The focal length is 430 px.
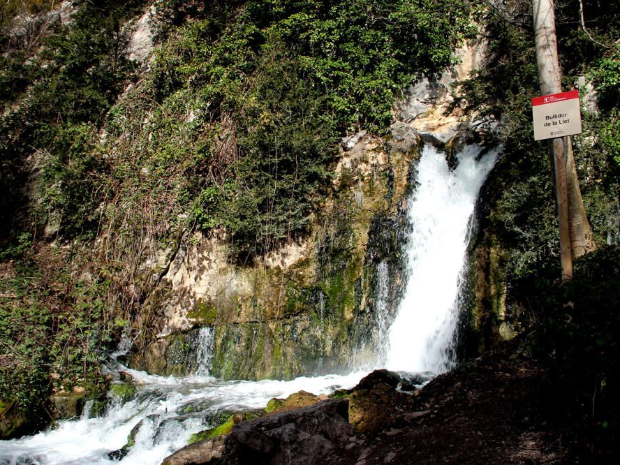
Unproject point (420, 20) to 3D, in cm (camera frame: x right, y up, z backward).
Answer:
(283, 543, -1106)

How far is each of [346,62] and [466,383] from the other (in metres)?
8.90

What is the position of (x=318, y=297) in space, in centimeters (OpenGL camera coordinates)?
(19, -141, -929)

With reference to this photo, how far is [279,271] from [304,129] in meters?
3.40

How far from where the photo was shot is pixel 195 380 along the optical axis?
909 cm

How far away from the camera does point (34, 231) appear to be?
11.3 metres

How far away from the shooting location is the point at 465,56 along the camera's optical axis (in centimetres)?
1243

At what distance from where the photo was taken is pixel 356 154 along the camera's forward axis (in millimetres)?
10211

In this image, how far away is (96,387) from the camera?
27.1 ft

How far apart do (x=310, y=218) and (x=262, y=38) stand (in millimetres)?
6222

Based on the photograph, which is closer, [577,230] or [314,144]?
[577,230]

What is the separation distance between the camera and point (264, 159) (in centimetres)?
988

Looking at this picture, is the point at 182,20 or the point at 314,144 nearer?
the point at 314,144

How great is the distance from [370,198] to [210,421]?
5599 millimetres

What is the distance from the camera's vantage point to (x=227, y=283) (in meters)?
9.81

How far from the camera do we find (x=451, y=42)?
12335mm

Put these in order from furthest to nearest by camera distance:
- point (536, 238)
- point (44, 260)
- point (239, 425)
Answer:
point (44, 260) > point (536, 238) > point (239, 425)

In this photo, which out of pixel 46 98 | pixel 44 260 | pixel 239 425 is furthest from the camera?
pixel 46 98

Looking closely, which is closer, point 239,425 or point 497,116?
point 239,425

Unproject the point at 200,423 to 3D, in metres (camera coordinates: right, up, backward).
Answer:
(-1.66, -2.90, -6.46)

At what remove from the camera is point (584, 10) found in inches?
392

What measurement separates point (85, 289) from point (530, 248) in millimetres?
9197

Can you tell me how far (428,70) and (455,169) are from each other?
404cm
